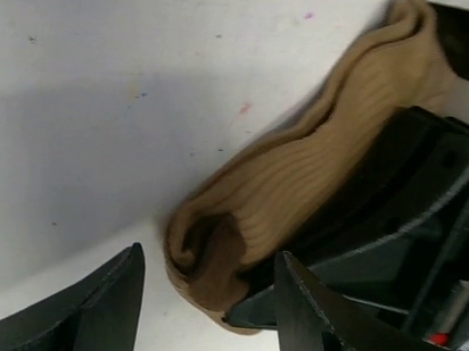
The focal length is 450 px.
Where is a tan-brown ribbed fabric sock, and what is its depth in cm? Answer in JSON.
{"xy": [248, 208], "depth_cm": 18.2}
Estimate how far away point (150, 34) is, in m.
0.13
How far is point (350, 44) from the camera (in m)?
0.18
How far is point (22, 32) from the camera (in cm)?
11.4
